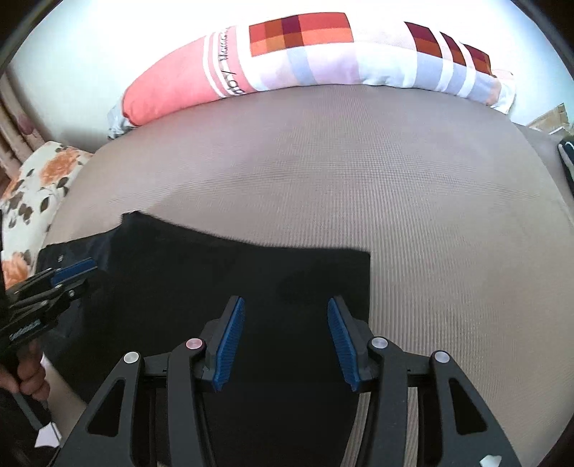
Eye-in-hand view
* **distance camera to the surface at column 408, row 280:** 149 mm
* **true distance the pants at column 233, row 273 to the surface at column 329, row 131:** 207 mm
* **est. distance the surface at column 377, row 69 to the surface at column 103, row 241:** 492 mm
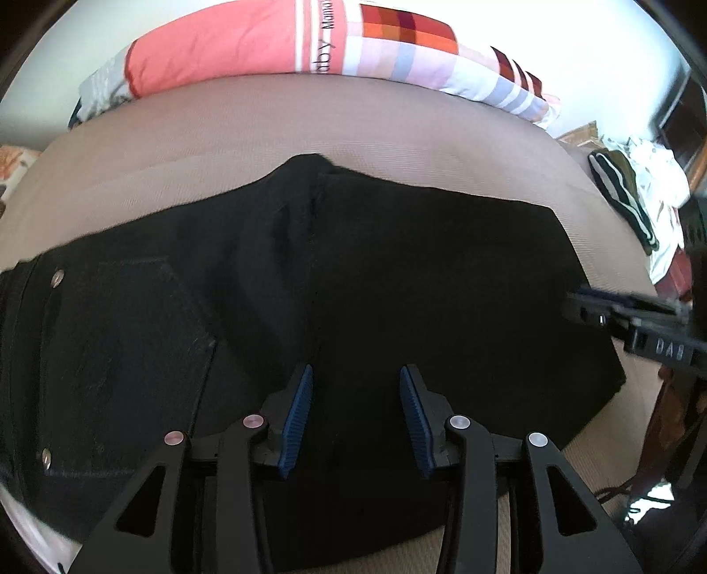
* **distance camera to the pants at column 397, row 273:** 161 mm
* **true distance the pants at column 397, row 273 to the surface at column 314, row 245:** 52 mm
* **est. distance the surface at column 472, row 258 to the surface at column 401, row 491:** 157 mm
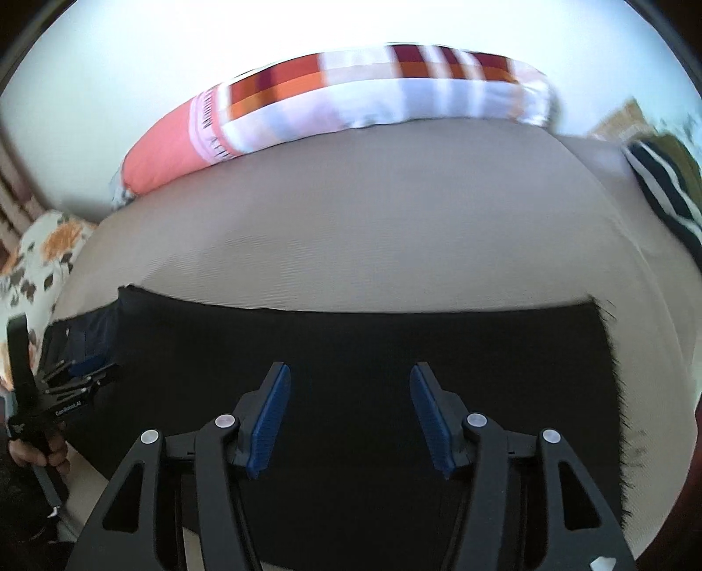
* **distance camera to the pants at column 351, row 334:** 193 mm
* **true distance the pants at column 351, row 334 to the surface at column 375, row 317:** 22 mm
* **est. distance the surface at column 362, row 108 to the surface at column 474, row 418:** 440 mm
